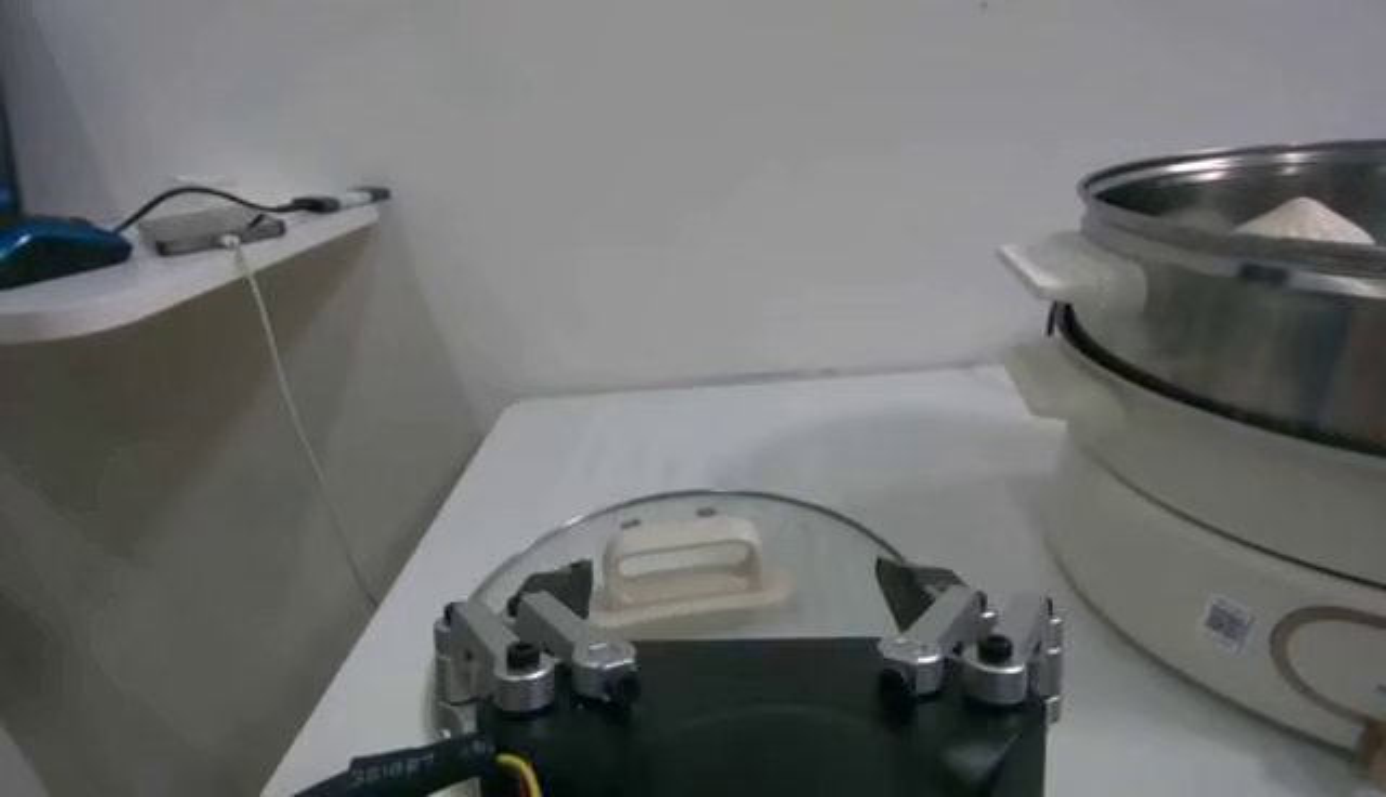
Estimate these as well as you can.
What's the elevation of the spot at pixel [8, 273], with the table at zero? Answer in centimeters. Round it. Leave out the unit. 23
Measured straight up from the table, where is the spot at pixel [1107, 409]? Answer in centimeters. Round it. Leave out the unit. 13
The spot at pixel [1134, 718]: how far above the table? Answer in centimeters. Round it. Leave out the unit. 0
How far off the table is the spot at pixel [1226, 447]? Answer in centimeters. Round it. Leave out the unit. 13
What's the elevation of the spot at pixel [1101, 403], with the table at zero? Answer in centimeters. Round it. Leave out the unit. 13
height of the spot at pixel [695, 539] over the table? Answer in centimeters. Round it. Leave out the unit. 7
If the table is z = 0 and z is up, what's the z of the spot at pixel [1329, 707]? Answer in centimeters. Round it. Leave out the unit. 3
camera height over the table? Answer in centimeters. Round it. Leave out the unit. 30
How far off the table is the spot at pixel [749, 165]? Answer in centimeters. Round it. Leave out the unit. 21
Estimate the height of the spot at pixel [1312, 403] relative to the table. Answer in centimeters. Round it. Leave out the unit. 16
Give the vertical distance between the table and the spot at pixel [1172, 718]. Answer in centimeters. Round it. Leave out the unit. 0
